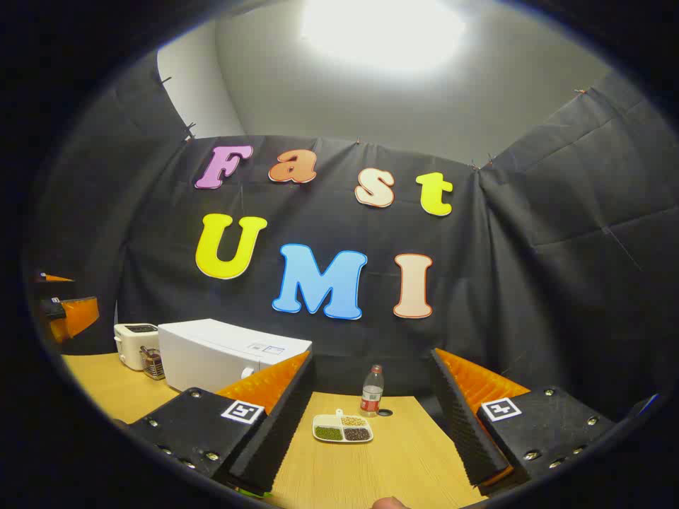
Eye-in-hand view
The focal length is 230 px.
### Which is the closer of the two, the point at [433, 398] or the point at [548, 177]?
point at [548, 177]

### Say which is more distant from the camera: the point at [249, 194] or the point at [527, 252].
point at [249, 194]

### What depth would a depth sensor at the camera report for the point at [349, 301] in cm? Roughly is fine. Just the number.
84

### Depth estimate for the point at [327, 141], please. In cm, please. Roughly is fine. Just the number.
109

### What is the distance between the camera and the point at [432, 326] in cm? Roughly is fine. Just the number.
81

